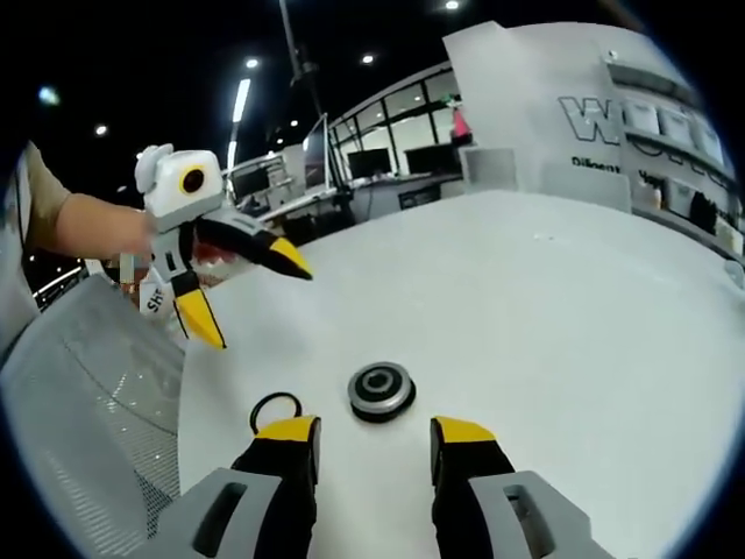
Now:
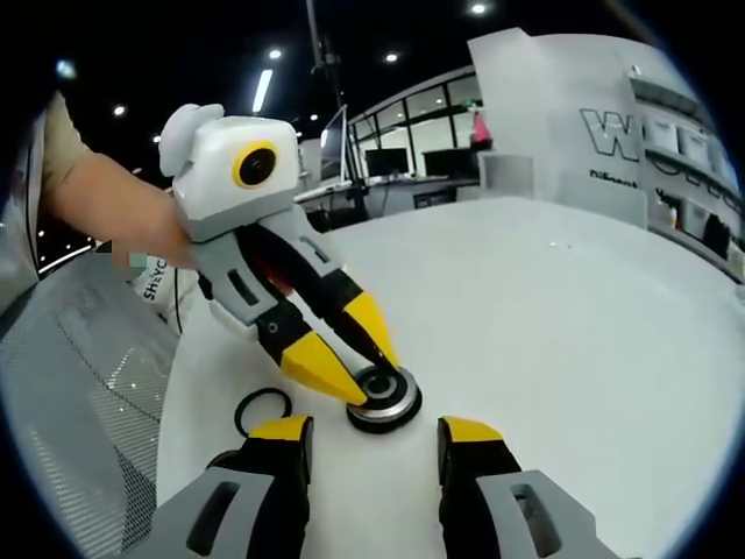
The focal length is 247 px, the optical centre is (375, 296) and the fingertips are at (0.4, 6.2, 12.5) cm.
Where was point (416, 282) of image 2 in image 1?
[404, 283]
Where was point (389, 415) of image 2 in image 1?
[387, 406]
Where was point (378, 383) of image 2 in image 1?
[377, 379]
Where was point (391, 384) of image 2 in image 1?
[388, 379]
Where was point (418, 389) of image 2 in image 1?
[412, 382]
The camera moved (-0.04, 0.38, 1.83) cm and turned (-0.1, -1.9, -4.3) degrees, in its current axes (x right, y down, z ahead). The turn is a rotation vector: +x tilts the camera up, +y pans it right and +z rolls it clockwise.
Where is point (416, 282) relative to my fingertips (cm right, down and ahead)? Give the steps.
Match in image 1: (404, 283)
Lens distortion: small
With the camera's turn undone = (404, 283) rotated by (0.1, 1.9, 4.3) degrees = (413, 285)
Parallax in x = 413 - 416 = -3 px, too small to triangulate
Depth by eye ≈ 28.5 cm
Right of the camera = (x - centre x) × depth / focal length = (416 - 375) × 28.5 / 247 = 4.7 cm
Down from the camera = (y - centre y) × depth / focal length = (282 - 296) × 28.5 / 247 = -1.6 cm
From the fingertips = (right, down, depth) - fingertips = (4.7, -1.6, 28.5) - (0.4, 6.2, 12.5) = (4.3, -7.8, 16.0) cm
Between the fingers? no
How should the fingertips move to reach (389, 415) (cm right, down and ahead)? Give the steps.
Match in image 1: (387, 406)
Lens distortion: small
With the camera's turn undone = (387, 406) rotated by (0.1, 1.9, 4.3) degrees = (387, 407)
Parallax in y = 407 - 415 = -8 px, too small to triangulate
Depth by eye ≈ 11.6 cm
Right of the camera ≈ 0.7 cm
Down from the camera ≈ 6.1 cm
From the fingertips = (right, down, depth) - fingertips = (0.7, 6.1, 11.6) - (0.4, 6.2, 12.5) = (0.3, -0.1, -0.9) cm
Between the fingers? yes
